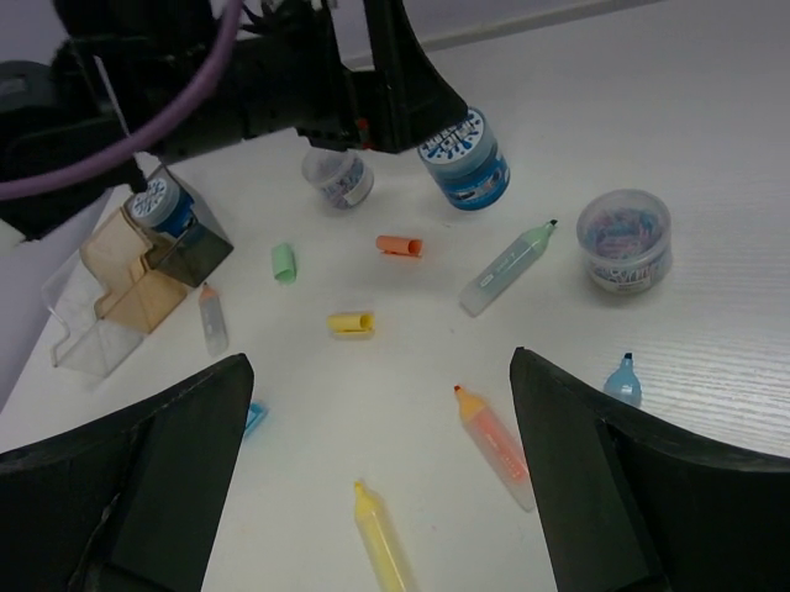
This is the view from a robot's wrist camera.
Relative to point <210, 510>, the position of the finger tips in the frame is higher.
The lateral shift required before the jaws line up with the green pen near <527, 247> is 0.113 metres to the right.
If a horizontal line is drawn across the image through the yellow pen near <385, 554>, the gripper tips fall above it.
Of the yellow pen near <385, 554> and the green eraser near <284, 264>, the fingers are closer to the yellow pen.
